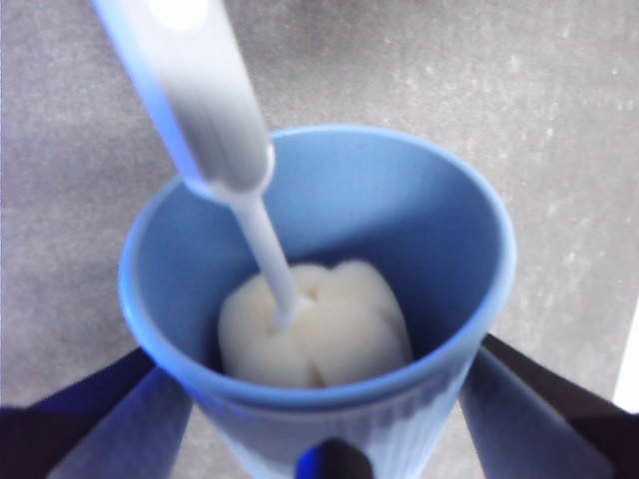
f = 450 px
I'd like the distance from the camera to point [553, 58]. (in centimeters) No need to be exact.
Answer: 33 cm
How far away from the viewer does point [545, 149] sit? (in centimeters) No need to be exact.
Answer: 36 cm
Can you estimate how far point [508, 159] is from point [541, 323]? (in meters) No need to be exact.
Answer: 0.21 m
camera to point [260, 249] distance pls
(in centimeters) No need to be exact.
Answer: 10 cm
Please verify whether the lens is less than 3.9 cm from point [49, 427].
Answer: no
